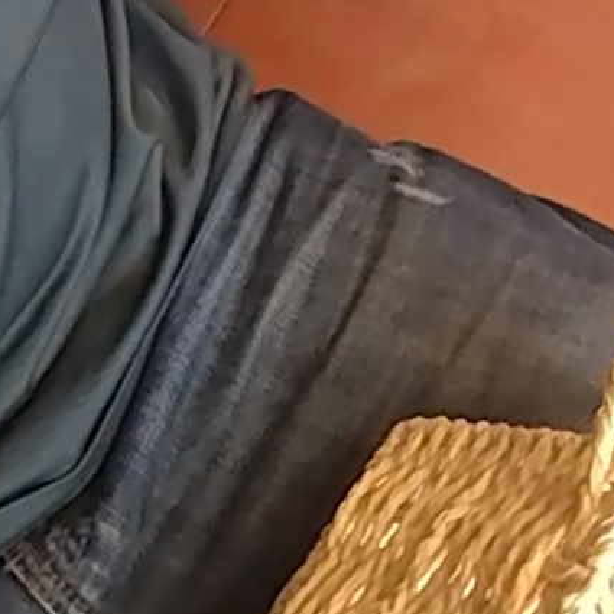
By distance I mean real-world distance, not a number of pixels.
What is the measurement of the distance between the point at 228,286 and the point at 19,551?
4.46 inches

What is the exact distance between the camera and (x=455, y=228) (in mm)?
390

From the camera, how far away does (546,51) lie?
963 millimetres

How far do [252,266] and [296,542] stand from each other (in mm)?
100

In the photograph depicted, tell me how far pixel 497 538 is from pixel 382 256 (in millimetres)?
136

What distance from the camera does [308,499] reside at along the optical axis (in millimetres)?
364

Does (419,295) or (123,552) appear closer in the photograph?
(123,552)

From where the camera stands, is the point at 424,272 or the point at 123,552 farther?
the point at 424,272

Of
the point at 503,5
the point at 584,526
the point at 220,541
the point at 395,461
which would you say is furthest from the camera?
the point at 503,5

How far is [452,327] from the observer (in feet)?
1.215

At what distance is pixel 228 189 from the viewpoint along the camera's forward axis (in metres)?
0.409

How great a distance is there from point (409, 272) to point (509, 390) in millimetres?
56

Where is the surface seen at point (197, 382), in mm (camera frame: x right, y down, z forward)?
(-38, 26, 374)

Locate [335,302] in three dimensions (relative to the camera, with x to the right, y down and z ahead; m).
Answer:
(0.011, -0.002, 0.387)

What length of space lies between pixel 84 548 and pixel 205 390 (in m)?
0.065

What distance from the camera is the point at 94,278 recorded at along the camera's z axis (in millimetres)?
354

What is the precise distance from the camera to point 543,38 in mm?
972

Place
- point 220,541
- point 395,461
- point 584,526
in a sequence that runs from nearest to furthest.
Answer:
point 584,526, point 395,461, point 220,541

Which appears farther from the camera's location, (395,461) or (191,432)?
(191,432)

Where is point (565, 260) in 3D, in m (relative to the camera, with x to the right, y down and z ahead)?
(0.093, -0.017, 0.381)

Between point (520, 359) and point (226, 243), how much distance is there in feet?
0.379

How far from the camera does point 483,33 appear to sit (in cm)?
98.9

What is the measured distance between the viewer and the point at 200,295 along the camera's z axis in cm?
37.9
